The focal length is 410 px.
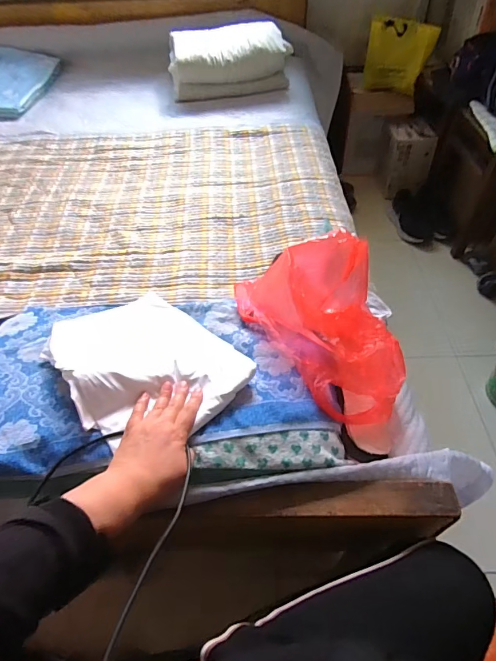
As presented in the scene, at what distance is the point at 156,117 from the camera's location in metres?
1.437

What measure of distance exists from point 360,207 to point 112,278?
1.353 meters

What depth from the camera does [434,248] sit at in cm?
168.2

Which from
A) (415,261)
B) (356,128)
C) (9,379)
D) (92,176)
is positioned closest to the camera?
(9,379)

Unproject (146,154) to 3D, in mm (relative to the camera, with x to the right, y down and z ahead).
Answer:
(-312, -539, 1257)

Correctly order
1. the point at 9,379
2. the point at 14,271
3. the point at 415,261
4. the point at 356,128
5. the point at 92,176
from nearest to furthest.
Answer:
1. the point at 9,379
2. the point at 14,271
3. the point at 92,176
4. the point at 415,261
5. the point at 356,128

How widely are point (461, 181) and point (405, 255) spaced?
0.331m

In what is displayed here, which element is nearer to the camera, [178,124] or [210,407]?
[210,407]

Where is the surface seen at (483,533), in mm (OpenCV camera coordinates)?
(576, 498, 1008)

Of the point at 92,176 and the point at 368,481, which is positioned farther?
the point at 92,176

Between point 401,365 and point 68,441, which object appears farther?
point 401,365

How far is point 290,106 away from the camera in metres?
1.486

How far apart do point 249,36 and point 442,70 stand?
770mm

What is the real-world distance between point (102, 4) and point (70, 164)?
1.025 m

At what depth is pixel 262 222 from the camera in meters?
1.011

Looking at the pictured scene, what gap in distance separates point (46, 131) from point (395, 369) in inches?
54.52

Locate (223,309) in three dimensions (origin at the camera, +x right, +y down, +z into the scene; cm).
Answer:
(-4.3, -3.7, 73.2)

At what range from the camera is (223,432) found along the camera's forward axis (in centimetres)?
53.3

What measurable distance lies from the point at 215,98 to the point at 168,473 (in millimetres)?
1463

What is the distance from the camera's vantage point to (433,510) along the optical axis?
1.665 feet

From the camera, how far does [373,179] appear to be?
1.925 meters

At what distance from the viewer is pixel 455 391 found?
1266 millimetres

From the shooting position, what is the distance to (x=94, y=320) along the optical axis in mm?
633
